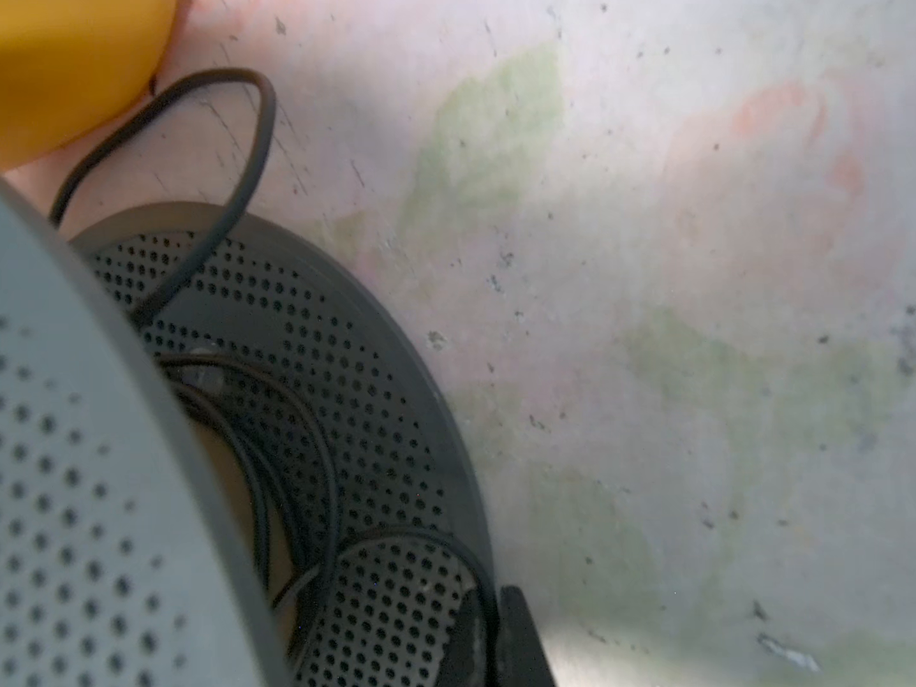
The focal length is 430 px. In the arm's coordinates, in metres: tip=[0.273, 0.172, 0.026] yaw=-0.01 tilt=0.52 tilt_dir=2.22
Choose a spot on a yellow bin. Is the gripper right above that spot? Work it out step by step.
Yellow bin: pixel (11, 54)
Going straight down, the gripper lands at: (490, 597)
Error right in the image ~ -0.098 m
Error up in the image ~ 0.114 m
Image right, in the arm's axes = (cos(yaw), sin(yaw)) = (cos(-0.01), sin(-0.01)) = (1.000, -0.010)
Image up, in the arm's axes = (-sin(yaw), cos(yaw)) = (0.010, 1.000)
Move = error right * image right + error up * image up = -0.098 * (1.000, -0.010) + 0.114 * (0.010, 1.000) = (-0.097, 0.115) m
Target = tip + move = (0.273, 0.172) + (-0.097, 0.115) = (0.176, 0.287) m
Distance to move = sqrt((-0.097)**2 + 0.115**2) = 0.150 m
Lined up (within 0.02 m)? 0.150 >= 0.02, so no
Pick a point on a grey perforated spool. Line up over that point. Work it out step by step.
Grey perforated spool: pixel (275, 307)
Going straight down, the gripper lands at: (490, 597)
Error right in the image ~ -0.062 m
Error up in the image ~ 0.063 m
Image right, in the arm's axes = (cos(yaw), sin(yaw)) = (cos(-0.01), sin(-0.01)) = (1.000, -0.010)
Image up, in the arm's axes = (-sin(yaw), cos(yaw)) = (0.010, 1.000)
Move = error right * image right + error up * image up = -0.062 * (1.000, -0.010) + 0.063 * (0.010, 1.000) = (-0.061, 0.064) m
Target = tip + move = (0.273, 0.172) + (-0.061, 0.064) = (0.212, 0.236) m
Distance to move = sqrt((-0.061)**2 + 0.064**2) = 0.088 m
Lined up to begin with (within 0.02 m)? 0.088 >= 0.02, so no
